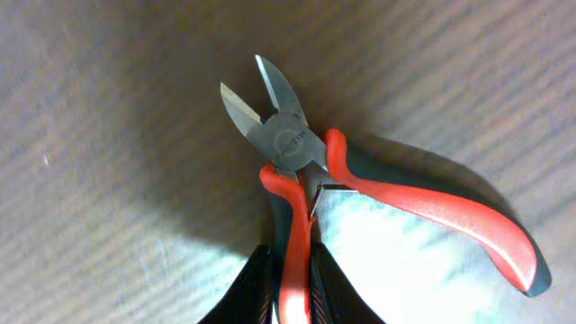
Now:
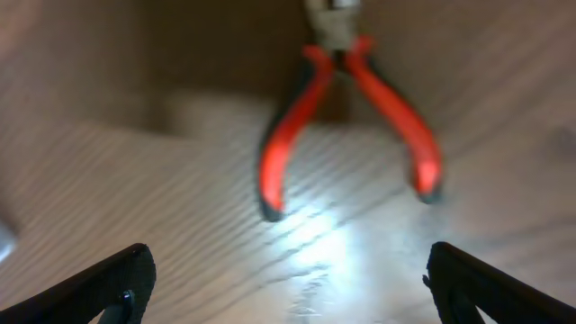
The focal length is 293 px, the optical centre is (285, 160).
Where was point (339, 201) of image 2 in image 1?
out of view
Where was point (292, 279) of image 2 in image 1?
out of view
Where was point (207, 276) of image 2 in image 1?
out of view
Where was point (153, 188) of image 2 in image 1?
out of view
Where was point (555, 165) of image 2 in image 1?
out of view
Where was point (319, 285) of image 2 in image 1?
out of view
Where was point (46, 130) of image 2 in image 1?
out of view
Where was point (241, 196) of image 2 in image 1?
out of view
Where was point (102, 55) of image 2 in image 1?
out of view
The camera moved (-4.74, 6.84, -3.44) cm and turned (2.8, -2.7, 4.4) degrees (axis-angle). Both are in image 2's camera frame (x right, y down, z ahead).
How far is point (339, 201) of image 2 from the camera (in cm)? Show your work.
Match in image 1: out of view, so can't triangulate
Depth ≈ 14.7 cm
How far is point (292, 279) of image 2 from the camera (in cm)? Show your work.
Match in image 1: out of view, so can't triangulate
Depth ≈ 16.3 cm
